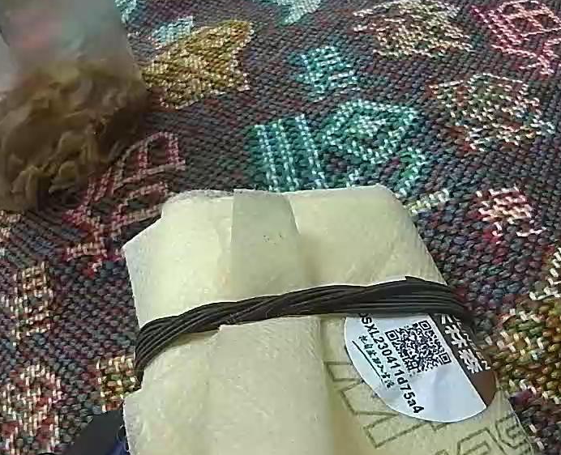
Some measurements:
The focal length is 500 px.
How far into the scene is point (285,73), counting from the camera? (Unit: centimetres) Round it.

19

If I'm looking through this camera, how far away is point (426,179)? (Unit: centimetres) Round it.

14

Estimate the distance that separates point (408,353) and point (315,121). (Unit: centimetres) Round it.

10

